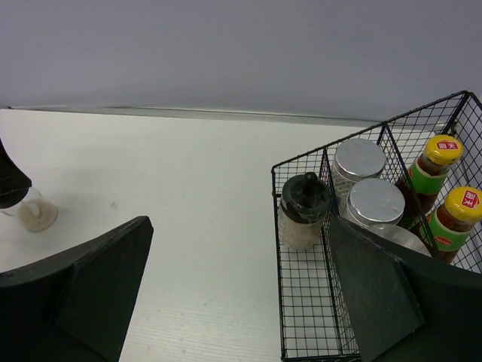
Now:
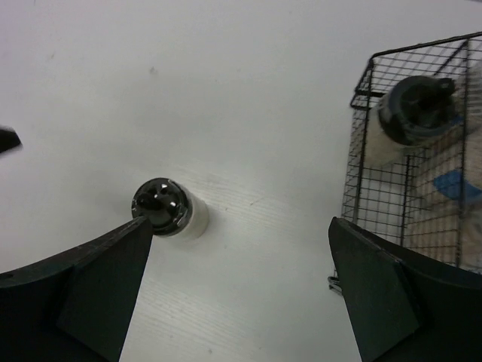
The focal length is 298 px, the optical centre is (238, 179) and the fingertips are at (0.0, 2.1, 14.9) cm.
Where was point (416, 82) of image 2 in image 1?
[298, 179]
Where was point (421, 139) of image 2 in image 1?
[311, 217]
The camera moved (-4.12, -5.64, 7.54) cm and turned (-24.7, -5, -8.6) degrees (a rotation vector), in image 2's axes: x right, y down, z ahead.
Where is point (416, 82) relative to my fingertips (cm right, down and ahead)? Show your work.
Same point in image 1: (298, 179)
Lens distortion: small
Without the rotation = (298, 179) rotated by (24.7, 5, 8.6) degrees = (343, 54)
Parallax in x = 343 - 416 = -73 px
Pixels from centre = 343 - 238 = 105 px
Depth = (focal length * move right - pixels from centre * move ahead) / parallax = (298 * (-4.12) - 105 * 7.54) / (-73) = (-1227.76 - 791.7) / (-73) = -2019.46 / (-73) = 27.7 cm
Right of the camera ~ 16.8 cm
Down from the camera ~ -9.2 cm
Offset = (right, down, depth) - fingertips = (16.8, -9.2, 27.7) - (0.0, 2.1, 14.9) = (16.8, -11.3, 12.8) cm
Between the fingers? no
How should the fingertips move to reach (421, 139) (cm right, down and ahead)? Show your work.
Same point in image 1: (311, 217)
Lens distortion: small
Without the rotation = (311, 217) rotated by (24.7, 5, 8.6) degrees = (345, 99)
Parallax in x = 345 - 421 = -76 px
Pixels from centre = 345 - 238 = 107 px
Depth = (focal length * move right - pixels from centre * move ahead) / parallax = (298 * (-4.12) - 107 * 7.54) / (-76) = (-1227.76 - 806.78) / (-76) = -2034.54 / (-76) = 26.8 cm
Right of the camera ~ 16.7 cm
Down from the camera ~ -3.6 cm
Offset = (right, down, depth) - fingertips = (16.7, -3.6, 26.8) - (0.0, 2.1, 14.9) = (16.7, -5.7, 11.9) cm
Between the fingers? no
